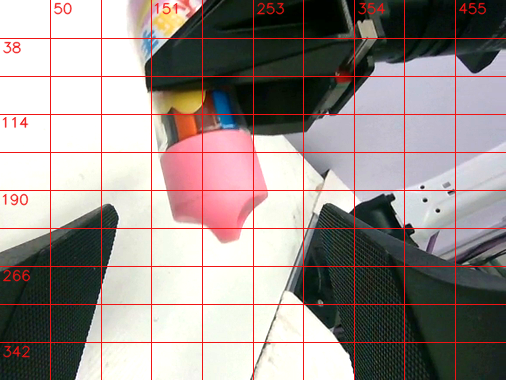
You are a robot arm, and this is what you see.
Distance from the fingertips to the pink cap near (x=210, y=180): 3 cm.
